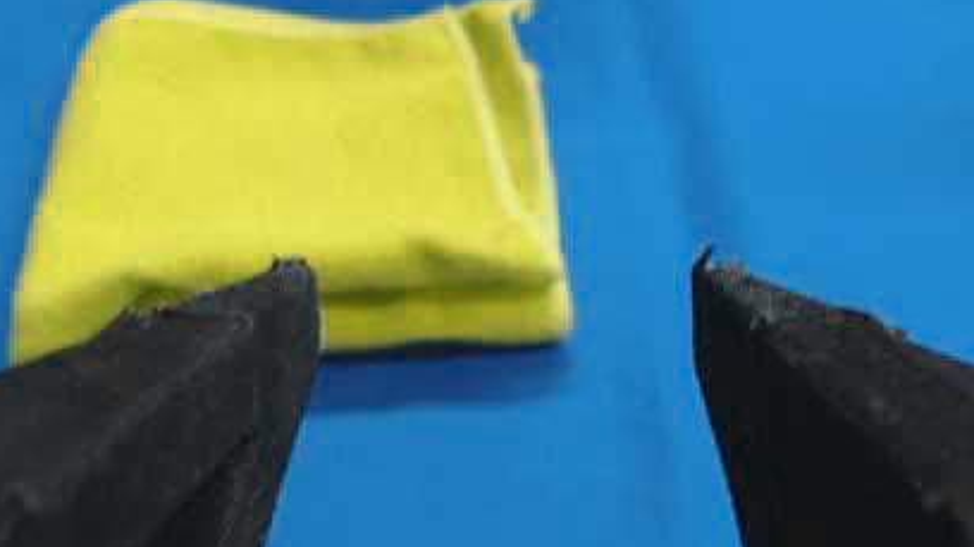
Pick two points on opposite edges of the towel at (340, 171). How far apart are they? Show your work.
True size ~ 14.4 cm
Edges: (47, 181), (551, 164)
Size in the image = sqrt((551 - 47)**2 + (181 - 164)**2) = 504 px
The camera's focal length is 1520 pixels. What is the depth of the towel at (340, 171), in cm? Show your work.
Distance = focal length * true size / size in the image = 1520 * 14.4 / 504 = 43.4 cm
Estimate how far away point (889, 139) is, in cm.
48.2
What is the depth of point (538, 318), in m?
0.406
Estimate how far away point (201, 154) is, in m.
0.440
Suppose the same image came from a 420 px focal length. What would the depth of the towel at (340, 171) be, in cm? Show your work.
Distance = focal length * true size / size in the image = 420 * 14.4 / 504 = 12.0 cm
